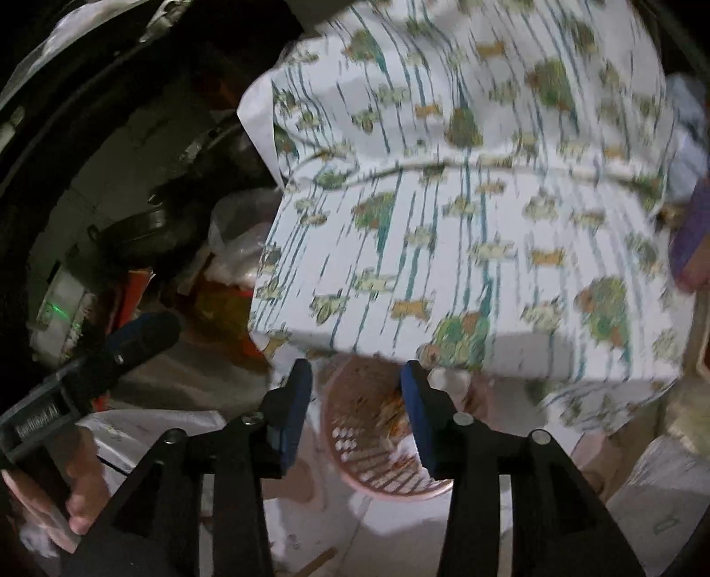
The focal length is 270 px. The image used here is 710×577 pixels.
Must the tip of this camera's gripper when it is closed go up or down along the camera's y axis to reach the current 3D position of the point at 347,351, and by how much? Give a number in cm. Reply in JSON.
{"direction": "down", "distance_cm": 2.3}

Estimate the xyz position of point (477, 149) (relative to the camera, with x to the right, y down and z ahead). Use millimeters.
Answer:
(181, -215, 329)

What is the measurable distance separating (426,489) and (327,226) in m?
0.403

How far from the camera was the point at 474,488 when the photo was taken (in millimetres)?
51

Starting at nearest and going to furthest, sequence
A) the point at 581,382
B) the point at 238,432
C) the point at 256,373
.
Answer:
the point at 238,432 < the point at 581,382 < the point at 256,373

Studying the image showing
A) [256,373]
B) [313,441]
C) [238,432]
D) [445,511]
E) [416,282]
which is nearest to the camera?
[238,432]

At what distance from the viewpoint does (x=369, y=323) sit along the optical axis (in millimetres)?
291

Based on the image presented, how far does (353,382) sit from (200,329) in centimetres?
38.8

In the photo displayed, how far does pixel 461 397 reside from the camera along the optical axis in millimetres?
342

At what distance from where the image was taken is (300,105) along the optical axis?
1.254 ft

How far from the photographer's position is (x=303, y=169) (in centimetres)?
44.6

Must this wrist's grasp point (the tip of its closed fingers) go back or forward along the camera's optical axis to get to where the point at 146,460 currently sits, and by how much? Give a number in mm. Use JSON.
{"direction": "back", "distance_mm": 75}

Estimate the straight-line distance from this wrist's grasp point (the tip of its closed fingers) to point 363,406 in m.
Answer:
0.376

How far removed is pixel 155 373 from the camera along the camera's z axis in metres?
0.452

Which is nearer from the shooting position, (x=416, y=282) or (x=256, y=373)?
(x=416, y=282)

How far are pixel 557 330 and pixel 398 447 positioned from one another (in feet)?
0.936

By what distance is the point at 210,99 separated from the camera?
607 millimetres

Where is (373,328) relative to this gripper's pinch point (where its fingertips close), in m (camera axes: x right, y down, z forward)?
(0.020, -0.002, 0.156)

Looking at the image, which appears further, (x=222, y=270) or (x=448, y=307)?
(x=222, y=270)

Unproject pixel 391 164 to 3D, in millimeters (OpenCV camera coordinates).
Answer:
(61, -215, 406)

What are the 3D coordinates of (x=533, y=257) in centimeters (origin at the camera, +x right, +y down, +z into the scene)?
(18.7, -4.0, 23.8)

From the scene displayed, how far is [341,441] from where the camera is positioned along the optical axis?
385 mm

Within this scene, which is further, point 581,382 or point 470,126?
point 470,126

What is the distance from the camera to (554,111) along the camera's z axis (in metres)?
0.217

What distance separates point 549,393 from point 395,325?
1.274 ft

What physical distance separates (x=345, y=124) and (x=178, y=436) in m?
0.463

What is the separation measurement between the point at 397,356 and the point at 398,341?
0.015m
